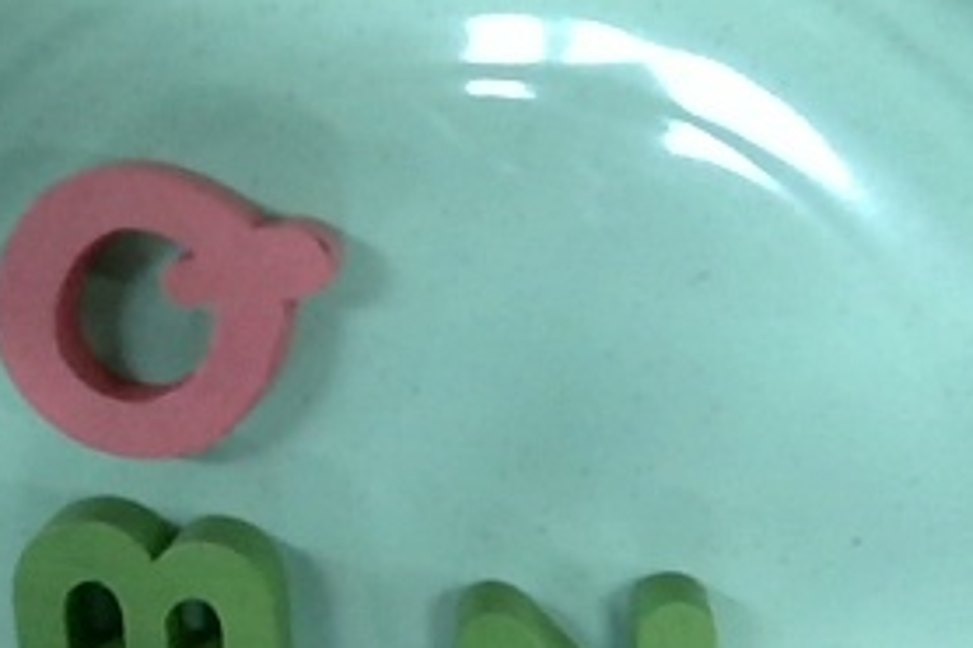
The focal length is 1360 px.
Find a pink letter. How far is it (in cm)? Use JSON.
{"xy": [246, 260], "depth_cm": 14.3}
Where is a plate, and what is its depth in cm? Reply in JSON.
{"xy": [876, 222], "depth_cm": 14.3}
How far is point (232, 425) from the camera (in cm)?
14.7
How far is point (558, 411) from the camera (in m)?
0.151
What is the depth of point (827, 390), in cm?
14.7
